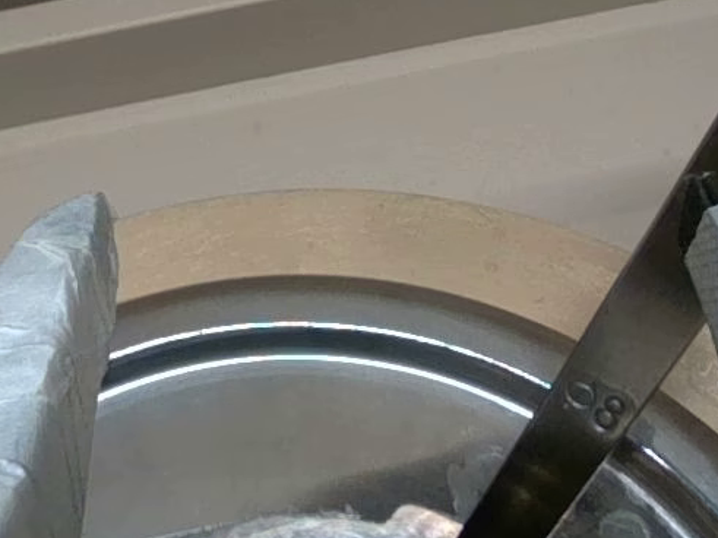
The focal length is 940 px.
Q1. Depth reading at point <563, 217> in metres? Roughly is fine.
A1. Around 0.23m.

Q2. Depth estimate for point <508, 21>, please. Give it in metres. Roughly is fine.
A2. Around 0.25m.

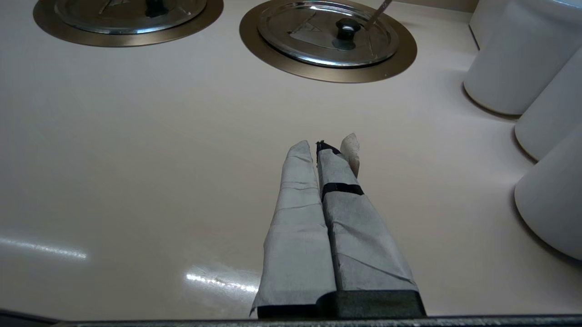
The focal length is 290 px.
Q3. Depth reading at the lid at pixel <309, 43> in metres? Roughly is fine.
A3. Around 0.45m.

Q4. Depth estimate for point <74, 13>, please. Give it in metres. Roughly is fine.
A4. Around 0.44m.

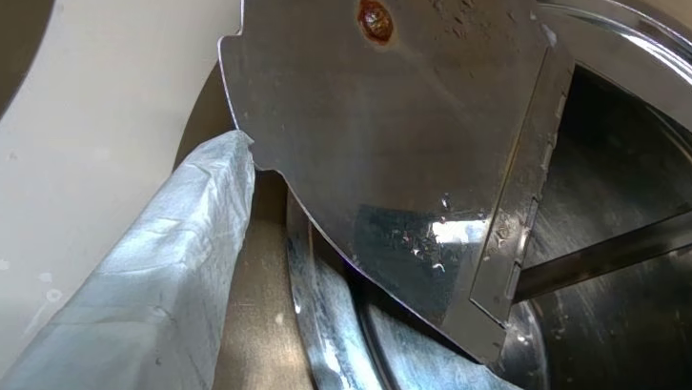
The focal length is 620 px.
Q5. Depth reading at the brass-ringed countertop well at pixel <680, 9> in metres? Roughly is fine.
A5. Around 0.26m.

Q6. Depth estimate for point <535, 77>, please. Give it in metres. Roughly is fine.
A6. Around 0.21m.

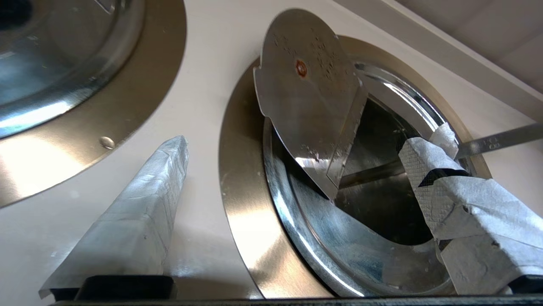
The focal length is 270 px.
Q7. Depth reading at the stainless lid at pixel <309, 94> in metres? Roughly is fine.
A7. Around 0.21m.

Q8. Depth estimate for the countertop well at pixel <242, 203>, please. Give it in metres. Roughly is fine.
A8. Around 0.18m.

